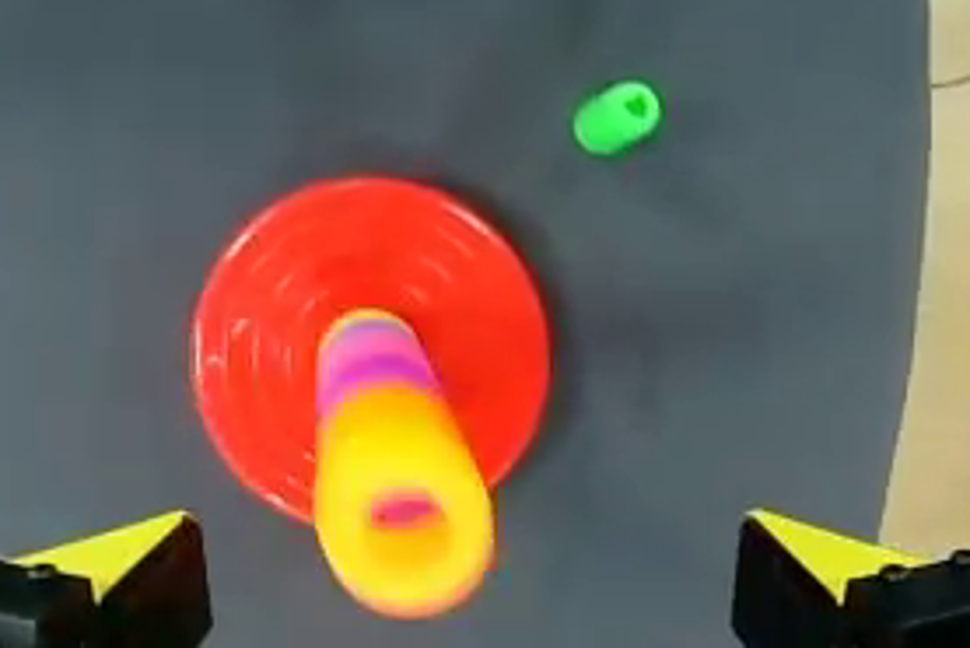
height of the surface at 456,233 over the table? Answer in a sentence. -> Measured up from the table, the surface at 456,233 is at 21 mm.
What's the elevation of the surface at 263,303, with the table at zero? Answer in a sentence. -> The surface at 263,303 is 23 mm above the table.
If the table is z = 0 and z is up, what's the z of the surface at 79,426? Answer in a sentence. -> The surface at 79,426 is 0 mm above the table.
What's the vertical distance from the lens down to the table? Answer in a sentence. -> The lens's height over the table is 361 mm.
